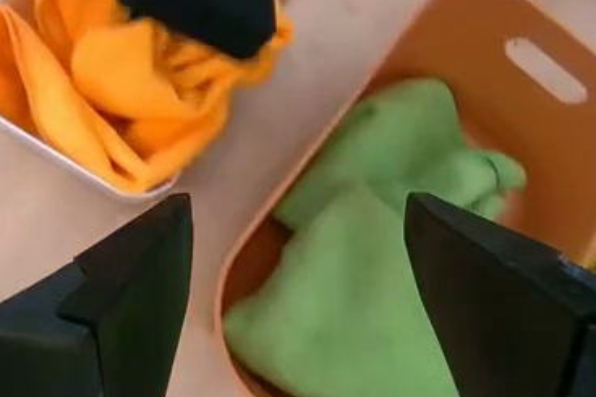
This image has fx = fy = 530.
Moving forward 9.3 cm along where it's aimed, does the hand stay short of the small white bin at [5, 114]?
A: Yes
B: No

A

Moving forward 10 cm along where it's aimed, does the hand stay short of the orange towels at [93, 73]?
A: Yes
B: No

A

Is the small white bin at [5, 114] located on the left relative to the gripper in this image?
A: Yes
B: No

A

